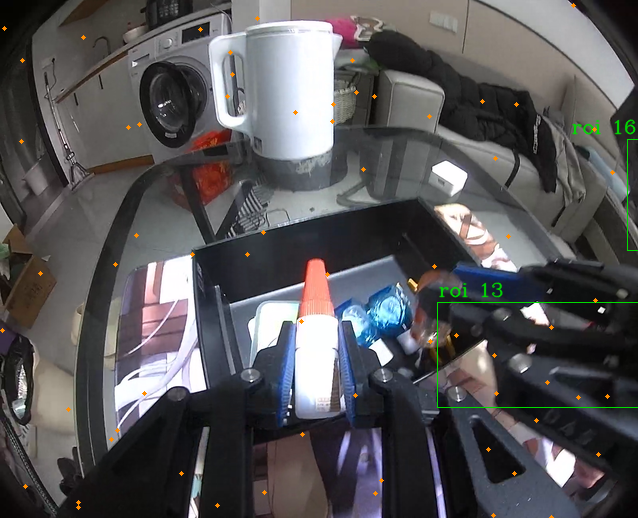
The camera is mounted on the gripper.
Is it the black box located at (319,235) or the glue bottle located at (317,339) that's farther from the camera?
The black box

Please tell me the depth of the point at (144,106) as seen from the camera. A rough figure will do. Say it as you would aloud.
Eighty-four centimetres

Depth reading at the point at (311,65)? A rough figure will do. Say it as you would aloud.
Twenty-six centimetres

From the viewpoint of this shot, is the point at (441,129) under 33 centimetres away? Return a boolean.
False

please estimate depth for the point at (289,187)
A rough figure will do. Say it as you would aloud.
Thirty-two centimetres

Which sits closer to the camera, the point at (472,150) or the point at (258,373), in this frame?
The point at (258,373)

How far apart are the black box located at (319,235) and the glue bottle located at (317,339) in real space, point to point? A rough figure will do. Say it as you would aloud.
Nine centimetres

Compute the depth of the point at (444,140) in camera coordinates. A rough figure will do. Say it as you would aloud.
Forty-eight centimetres

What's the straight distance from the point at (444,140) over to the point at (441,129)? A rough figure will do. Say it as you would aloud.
Thirty-nine centimetres

